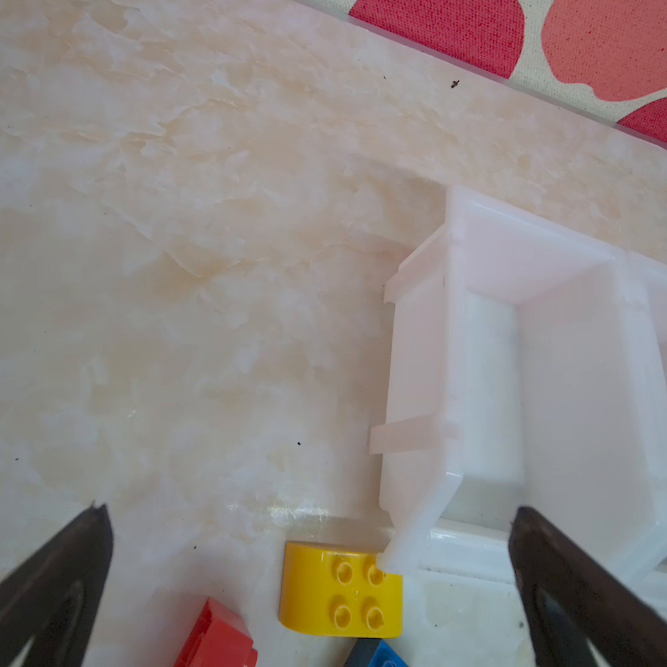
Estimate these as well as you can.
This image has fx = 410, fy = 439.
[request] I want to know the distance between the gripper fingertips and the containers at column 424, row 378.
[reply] 125 millimeters.
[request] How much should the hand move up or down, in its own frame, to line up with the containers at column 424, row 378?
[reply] 40 millimeters down.
